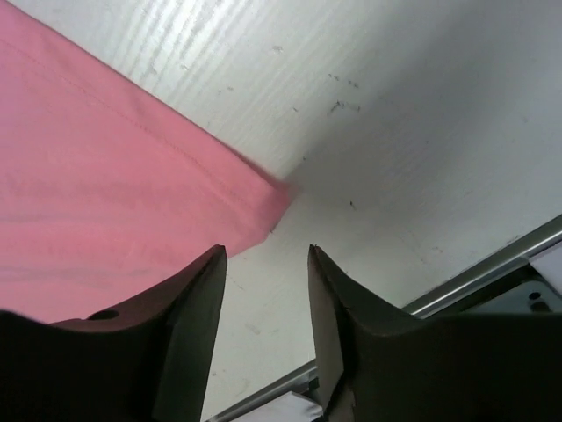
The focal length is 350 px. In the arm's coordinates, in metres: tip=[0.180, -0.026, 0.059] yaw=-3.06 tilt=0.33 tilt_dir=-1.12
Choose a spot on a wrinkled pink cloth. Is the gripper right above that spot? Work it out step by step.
Wrinkled pink cloth: at (118, 191)
Going straight down, the gripper lands at: (281, 195)
Gap right in the image ≈ -0.097 m
Gap up in the image ≈ -0.003 m
Image right, in the arm's axes = (cos(yaw), sin(yaw)) = (cos(-3.06), sin(-3.06)) = (-0.997, -0.082)
Image up, in the arm's axes = (-sin(yaw), cos(yaw)) = (0.082, -0.997)
Move = gap right × image right + gap up × image up = -0.097 × (-0.997, -0.082) + (-0.003) × (0.082, -0.997) = (0.096, 0.011) m
New position = tip + move = (0.180, -0.026) + (0.096, 0.011) = (0.276, -0.015) m
Distance to move = √(0.096² + 0.011²) = 0.097 m
Lined up (within 0.02 m)? 0.097 ≥ 0.02, so no
